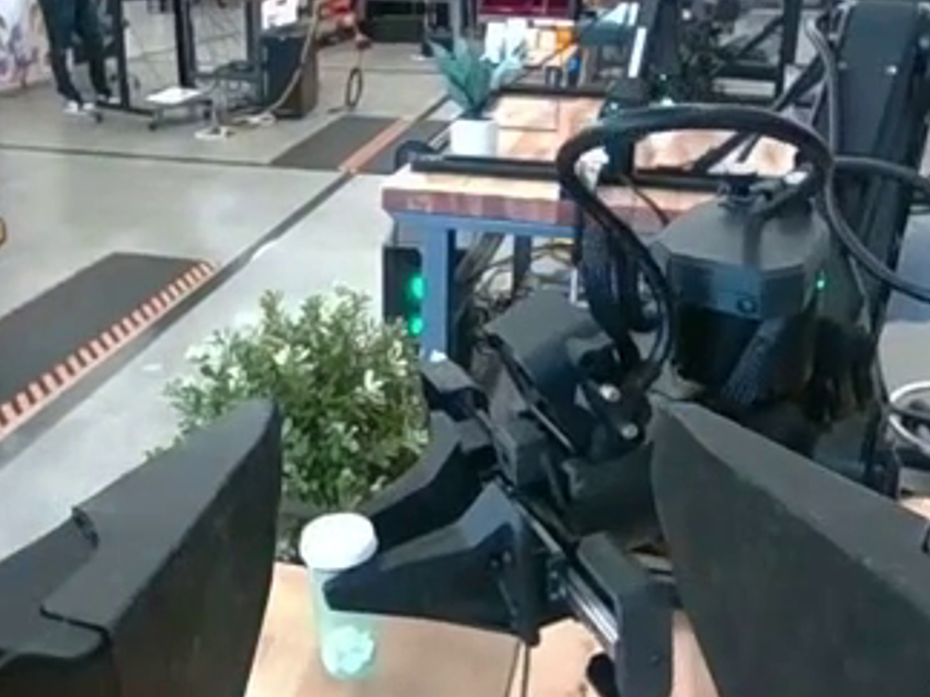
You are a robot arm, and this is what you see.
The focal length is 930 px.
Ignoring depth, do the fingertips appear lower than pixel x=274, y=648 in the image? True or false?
False
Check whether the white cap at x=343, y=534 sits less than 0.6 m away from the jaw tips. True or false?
True
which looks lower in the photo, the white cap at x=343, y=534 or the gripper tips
The white cap at x=343, y=534
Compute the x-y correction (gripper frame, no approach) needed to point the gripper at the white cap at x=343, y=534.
Left 0.034 m, down 0.160 m
